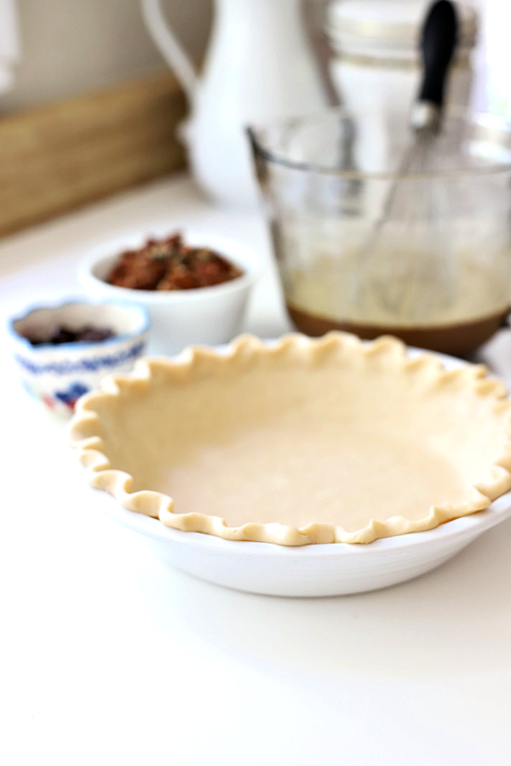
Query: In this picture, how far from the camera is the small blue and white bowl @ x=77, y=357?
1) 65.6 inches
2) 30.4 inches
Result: 2)
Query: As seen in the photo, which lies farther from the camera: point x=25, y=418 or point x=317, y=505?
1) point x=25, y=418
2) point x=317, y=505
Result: 1)
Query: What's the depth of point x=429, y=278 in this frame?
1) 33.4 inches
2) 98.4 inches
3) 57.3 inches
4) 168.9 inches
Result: 1)
